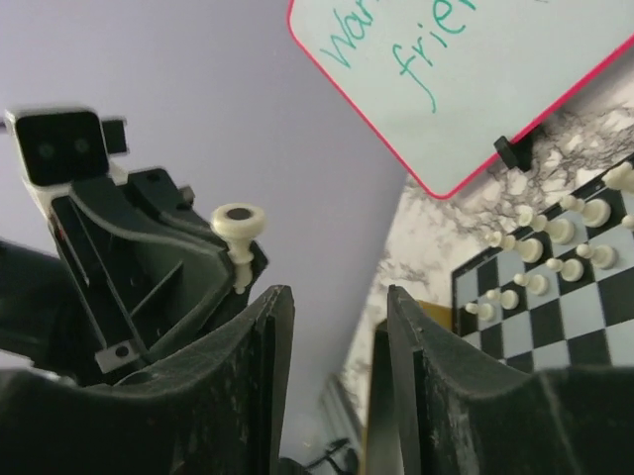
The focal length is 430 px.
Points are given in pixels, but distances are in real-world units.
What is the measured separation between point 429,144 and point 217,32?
0.39m

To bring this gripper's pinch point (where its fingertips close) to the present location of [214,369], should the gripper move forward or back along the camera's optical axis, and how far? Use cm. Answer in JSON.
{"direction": "back", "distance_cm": 7.1}

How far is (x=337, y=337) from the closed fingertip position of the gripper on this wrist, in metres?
0.65

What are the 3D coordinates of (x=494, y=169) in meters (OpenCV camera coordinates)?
(0.193, -0.073, 0.450)

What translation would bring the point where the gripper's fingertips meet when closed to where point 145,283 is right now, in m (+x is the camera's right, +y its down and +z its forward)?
(-0.094, 0.004, 0.076)

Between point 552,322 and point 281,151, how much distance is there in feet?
1.66

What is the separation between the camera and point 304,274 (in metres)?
0.74

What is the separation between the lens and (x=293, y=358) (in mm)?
769

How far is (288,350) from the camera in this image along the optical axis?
5.85 inches

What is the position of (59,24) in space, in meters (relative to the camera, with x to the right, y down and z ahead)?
(-0.356, -0.298, 0.628)

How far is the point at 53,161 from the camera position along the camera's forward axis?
0.25 meters

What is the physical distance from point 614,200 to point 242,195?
53.9cm

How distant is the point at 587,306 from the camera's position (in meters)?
0.27

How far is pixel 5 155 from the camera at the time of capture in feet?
2.11

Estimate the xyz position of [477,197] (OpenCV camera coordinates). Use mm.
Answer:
(180, -45, 467)

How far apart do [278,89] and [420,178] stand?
0.987 feet

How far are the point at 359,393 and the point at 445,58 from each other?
47.0 centimetres

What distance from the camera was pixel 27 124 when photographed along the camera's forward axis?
0.24m

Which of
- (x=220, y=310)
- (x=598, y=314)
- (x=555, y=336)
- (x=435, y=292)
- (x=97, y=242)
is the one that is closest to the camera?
(x=220, y=310)

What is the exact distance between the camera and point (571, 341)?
274 millimetres

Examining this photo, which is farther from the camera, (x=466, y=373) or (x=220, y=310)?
(x=220, y=310)

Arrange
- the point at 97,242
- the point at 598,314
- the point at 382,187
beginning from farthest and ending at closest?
the point at 382,187, the point at 598,314, the point at 97,242

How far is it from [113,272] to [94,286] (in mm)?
17

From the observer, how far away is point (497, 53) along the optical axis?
35.8 cm

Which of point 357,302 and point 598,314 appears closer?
point 598,314

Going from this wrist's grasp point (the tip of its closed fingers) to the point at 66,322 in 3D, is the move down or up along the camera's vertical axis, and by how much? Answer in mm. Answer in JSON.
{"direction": "down", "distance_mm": 35}

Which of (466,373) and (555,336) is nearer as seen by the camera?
(466,373)
